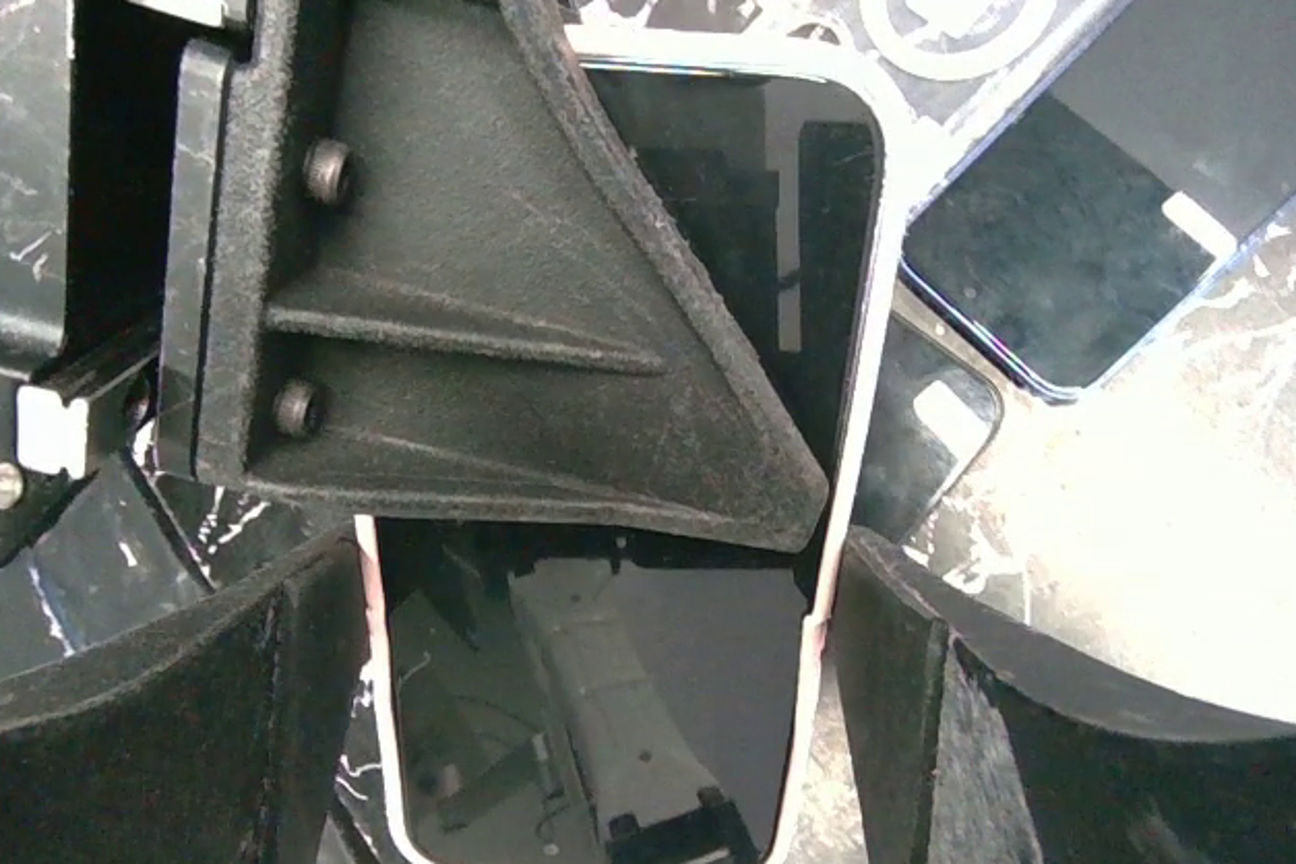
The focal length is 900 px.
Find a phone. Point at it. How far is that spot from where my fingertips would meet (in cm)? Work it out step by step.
Where the fingertips would meet: pixel (601, 545), depth: about 14.9 cm
Phone: pixel (1282, 36), depth: about 23.8 cm
Ahead = object depth - fingertip depth = 23.8 - 14.9 = 8.9 cm
Right of the fingertips: about 17.8 cm
Down from the fingertips: about -12.6 cm
Total distance = sqrt(ahead^2 + right^2 + down^2) = sqrt(8.9^2 + 17.8^2 + (-12.6)^2) = 23.6 cm
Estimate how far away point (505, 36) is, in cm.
9.7
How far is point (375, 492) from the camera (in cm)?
11.1
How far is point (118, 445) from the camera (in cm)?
9.8
